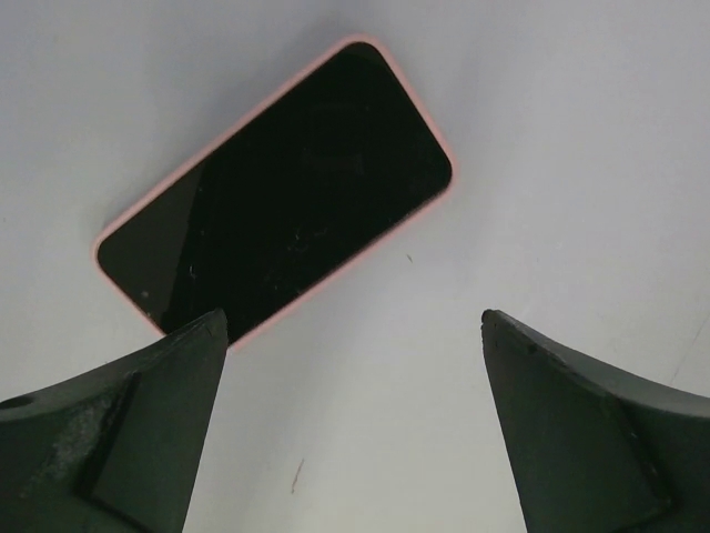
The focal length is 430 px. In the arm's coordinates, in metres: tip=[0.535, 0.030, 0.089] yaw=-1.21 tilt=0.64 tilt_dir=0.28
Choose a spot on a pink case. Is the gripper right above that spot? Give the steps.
Pink case: at (181, 171)
Where the gripper would land: (347, 272)
Gap right in the picture: about -0.074 m
Gap up in the picture: about 0.050 m
Picture right, in the arm's axes = (cos(yaw), sin(yaw)) = (cos(-1.21), sin(-1.21)) = (0.353, -0.936)
Picture up, in the arm's axes = (-sin(yaw), cos(yaw)) = (0.936, 0.353)
Move = gap right * picture right + gap up * picture up = -0.074 * (0.353, -0.936) + 0.050 * (0.936, 0.353) = (0.021, 0.087) m
Target = tip + move = (0.535, 0.030) + (0.021, 0.087) = (0.556, 0.117) m
Distance to move = sqrt(0.021^2 + 0.087^2) = 0.089 m
Lined up (within 0.02 m)? 0.089 >= 0.02, so no
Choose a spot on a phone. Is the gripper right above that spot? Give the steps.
Phone: at (341, 156)
Where the gripper would land: (347, 272)
Gap right in the picture: about -0.002 m
Gap up in the picture: about 0.056 m
Picture right, in the arm's axes = (cos(yaw), sin(yaw)) = (cos(-1.21), sin(-1.21)) = (0.353, -0.936)
Picture up, in the arm's axes = (-sin(yaw), cos(yaw)) = (0.936, 0.353)
Move = gap right * picture right + gap up * picture up = -0.002 * (0.353, -0.936) + 0.056 * (0.936, 0.353) = (0.052, 0.022) m
Target = tip + move = (0.535, 0.030) + (0.052, 0.022) = (0.587, 0.052) m
Distance to move = sqrt(0.052^2 + 0.022^2) = 0.056 m
Lined up (within 0.02 m)? 0.056 >= 0.02, so no
